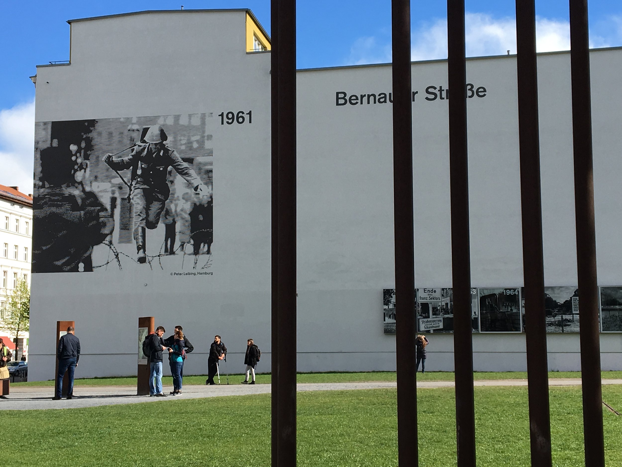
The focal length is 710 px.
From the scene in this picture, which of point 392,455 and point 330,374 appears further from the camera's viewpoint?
point 330,374

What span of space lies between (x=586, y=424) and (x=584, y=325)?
575 mm

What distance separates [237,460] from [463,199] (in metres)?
5.03

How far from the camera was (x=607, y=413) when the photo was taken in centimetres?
1173

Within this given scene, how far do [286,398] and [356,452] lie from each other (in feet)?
15.8

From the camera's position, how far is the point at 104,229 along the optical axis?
3306cm

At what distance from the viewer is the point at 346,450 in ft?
28.6

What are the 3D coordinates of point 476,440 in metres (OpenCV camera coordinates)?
(2.12, 2.65, 9.15)

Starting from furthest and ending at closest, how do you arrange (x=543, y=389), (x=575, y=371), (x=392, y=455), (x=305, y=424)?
(x=575, y=371) > (x=305, y=424) > (x=392, y=455) > (x=543, y=389)

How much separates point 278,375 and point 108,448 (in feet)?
19.4

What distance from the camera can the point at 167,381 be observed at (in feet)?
85.7

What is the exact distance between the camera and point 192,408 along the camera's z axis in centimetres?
1377

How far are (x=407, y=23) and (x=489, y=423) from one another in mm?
7808

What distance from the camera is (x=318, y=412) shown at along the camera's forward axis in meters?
12.6

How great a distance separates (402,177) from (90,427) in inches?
346

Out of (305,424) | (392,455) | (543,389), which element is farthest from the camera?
(305,424)

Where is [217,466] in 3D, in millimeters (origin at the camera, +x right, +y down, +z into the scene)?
(-1014, 2529, 7750)

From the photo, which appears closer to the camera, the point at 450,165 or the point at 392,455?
the point at 450,165

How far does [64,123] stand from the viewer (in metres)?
34.1

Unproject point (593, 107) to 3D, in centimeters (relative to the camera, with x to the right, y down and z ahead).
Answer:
(1212, -540, 3064)

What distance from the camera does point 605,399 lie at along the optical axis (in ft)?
47.1

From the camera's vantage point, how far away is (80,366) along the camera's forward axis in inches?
1286

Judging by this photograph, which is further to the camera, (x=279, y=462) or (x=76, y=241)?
(x=76, y=241)
